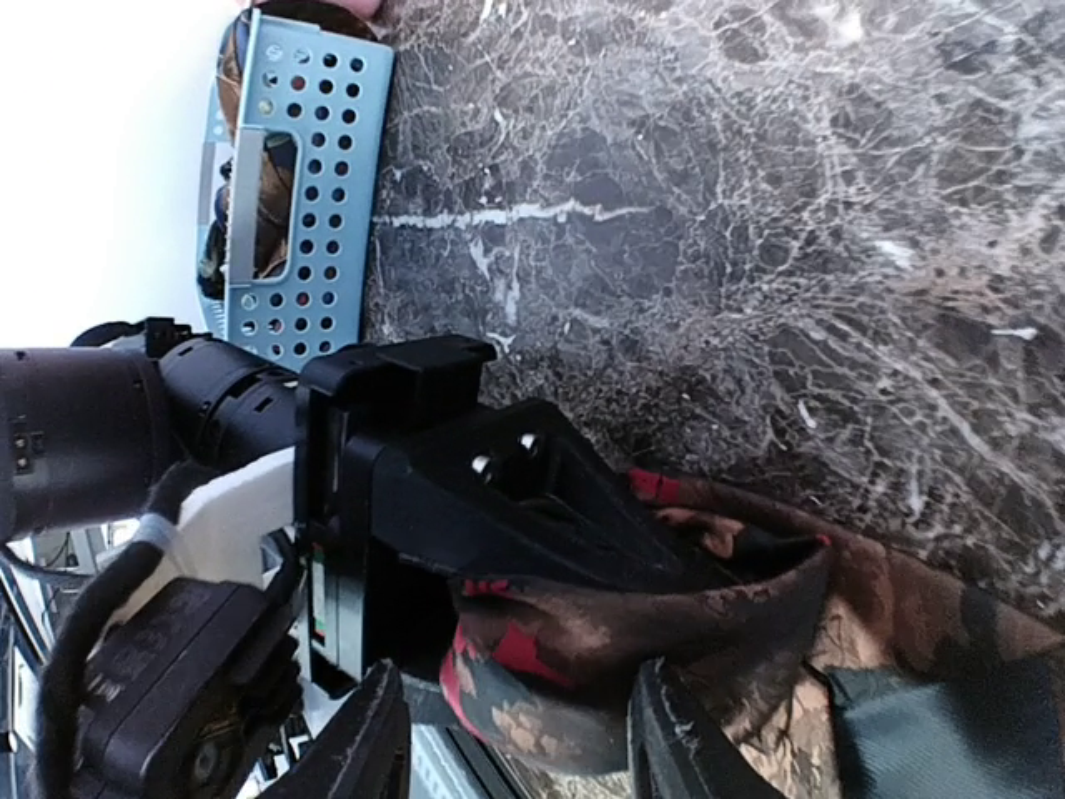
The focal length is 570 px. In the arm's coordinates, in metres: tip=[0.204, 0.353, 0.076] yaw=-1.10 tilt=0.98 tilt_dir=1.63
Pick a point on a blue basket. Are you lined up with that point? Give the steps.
Blue basket: at (317, 84)
Going straight down, the gripper lands at: (518, 689)
Error right in the image ≈ -0.206 m
Error up in the image ≈ 0.198 m
Image right, in the arm's axes = (cos(yaw), sin(yaw)) = (cos(-1.10), sin(-1.10)) = (0.454, -0.891)
Image up, in the arm's axes = (-sin(yaw), cos(yaw)) = (0.891, 0.454)
Move = error right · image right + error up · image up = -0.206 · (0.454, -0.891) + 0.198 · (0.891, 0.454) = (0.083, 0.273) m
New position = tip + move = (0.204, 0.353) + (0.083, 0.273) = (0.287, 0.626) m
Length of the move = √(0.083² + 0.273²) = 0.285 m
Lined up (within 0.02 m)? 0.285 ≥ 0.02, so no
